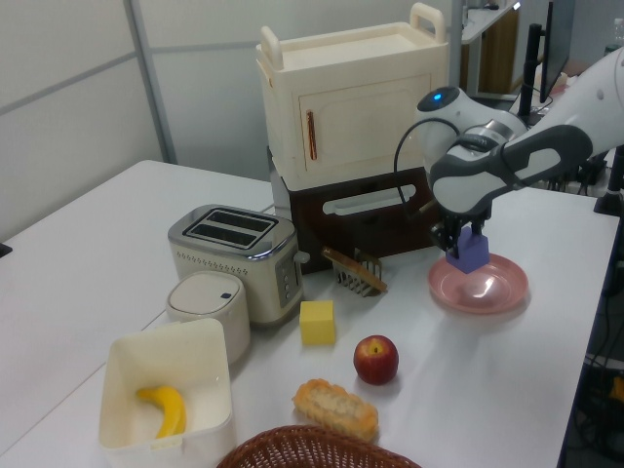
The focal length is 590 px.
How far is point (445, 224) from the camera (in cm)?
109.1
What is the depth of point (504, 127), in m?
0.89
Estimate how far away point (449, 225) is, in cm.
109.6
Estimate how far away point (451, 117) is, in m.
0.92
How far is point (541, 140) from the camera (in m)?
0.74
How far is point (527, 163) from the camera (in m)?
0.77
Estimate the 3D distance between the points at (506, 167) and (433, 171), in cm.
13.0
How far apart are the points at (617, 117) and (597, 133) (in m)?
0.03
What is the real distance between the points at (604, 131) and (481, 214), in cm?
45.0
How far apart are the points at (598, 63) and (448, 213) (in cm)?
39.9
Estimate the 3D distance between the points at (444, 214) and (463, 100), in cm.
23.7
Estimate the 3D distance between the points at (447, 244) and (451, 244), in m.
0.009
